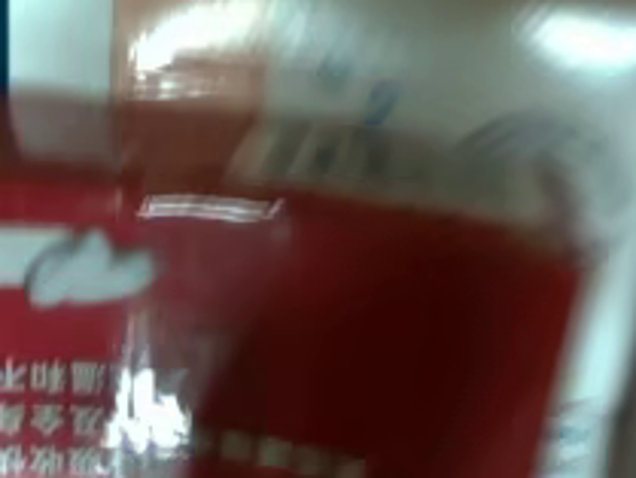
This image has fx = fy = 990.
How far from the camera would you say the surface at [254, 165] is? 99 mm or so.
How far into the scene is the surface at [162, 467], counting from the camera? That's 95 mm.
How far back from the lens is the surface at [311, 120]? 112 mm from the camera.
